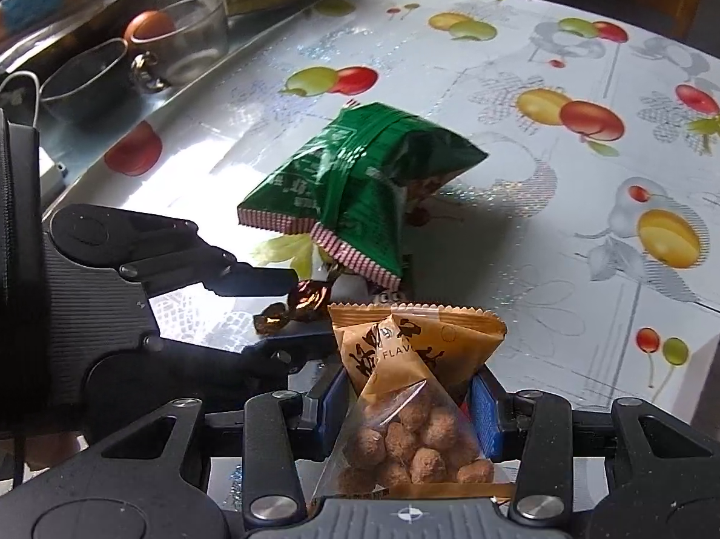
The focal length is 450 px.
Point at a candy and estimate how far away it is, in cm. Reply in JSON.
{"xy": [303, 302], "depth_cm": 24.4}
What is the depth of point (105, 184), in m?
0.325
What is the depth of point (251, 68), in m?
0.430
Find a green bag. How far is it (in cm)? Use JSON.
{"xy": [358, 178], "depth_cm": 23.7}
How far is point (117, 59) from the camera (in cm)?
38.8
